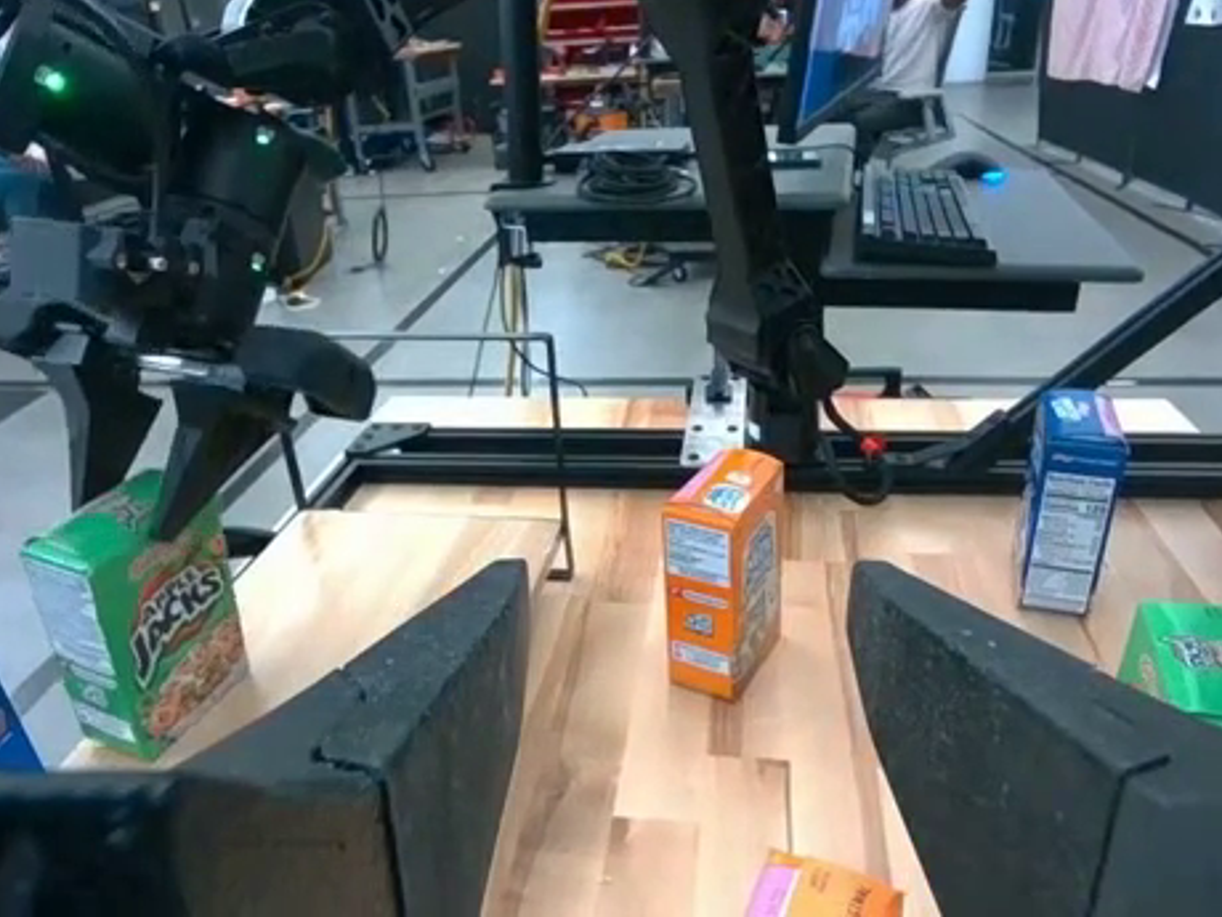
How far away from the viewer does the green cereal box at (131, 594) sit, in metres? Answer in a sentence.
The green cereal box at (131, 594) appears at a camera distance of 0.398m.
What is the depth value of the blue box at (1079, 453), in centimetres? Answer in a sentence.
The camera is separated from the blue box at (1079, 453) by 49.0cm.
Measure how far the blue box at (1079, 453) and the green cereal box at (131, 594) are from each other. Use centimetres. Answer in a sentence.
The distance separating the blue box at (1079, 453) and the green cereal box at (131, 594) is roughly 50.4cm.
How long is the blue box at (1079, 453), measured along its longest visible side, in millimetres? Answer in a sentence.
The length of the blue box at (1079, 453) is about 136mm.
